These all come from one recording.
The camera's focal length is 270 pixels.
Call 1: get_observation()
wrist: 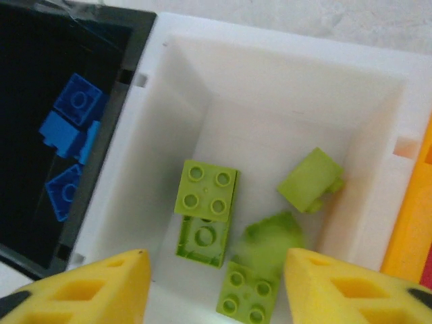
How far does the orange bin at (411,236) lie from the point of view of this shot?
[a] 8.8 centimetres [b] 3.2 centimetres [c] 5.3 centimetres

a

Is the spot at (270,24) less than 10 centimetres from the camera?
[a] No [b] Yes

a

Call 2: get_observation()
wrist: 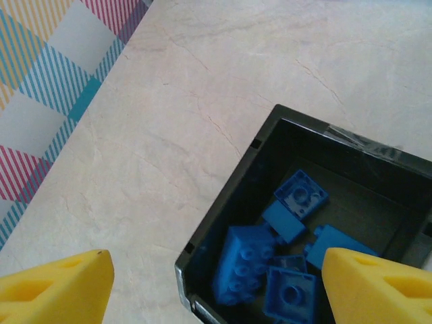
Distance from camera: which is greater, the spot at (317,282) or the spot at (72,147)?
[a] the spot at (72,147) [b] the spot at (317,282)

a

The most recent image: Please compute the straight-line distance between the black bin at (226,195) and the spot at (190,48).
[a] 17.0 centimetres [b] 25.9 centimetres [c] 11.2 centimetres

b

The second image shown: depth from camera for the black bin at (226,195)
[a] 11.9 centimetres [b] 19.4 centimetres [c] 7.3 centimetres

b

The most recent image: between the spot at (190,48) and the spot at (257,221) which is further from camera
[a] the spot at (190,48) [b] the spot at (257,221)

a

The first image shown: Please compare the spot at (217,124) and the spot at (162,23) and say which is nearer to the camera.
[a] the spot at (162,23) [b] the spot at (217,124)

a

